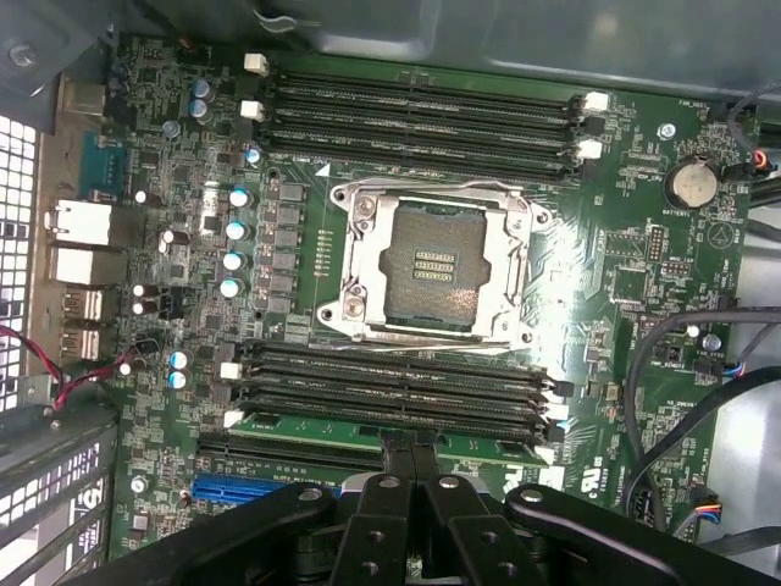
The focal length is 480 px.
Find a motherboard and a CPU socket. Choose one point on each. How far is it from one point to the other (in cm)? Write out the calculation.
Motherboard: pixel (364, 249), depth ≈ 21.9 cm
CPU socket: pixel (435, 253), depth ≈ 22.3 cm
Gap in the image plane ≈ 3.3 cm
Depth gap = 22.3 - 21.9 = 0.4 cm
Distance = √(gap in the image plane² + depth gap²) = √(3.3² + 0.4²) = 3.3 cm
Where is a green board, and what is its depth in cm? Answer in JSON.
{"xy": [622, 259], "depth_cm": 22.5}
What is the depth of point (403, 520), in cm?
9.0
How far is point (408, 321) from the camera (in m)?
0.225
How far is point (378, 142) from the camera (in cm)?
22.3
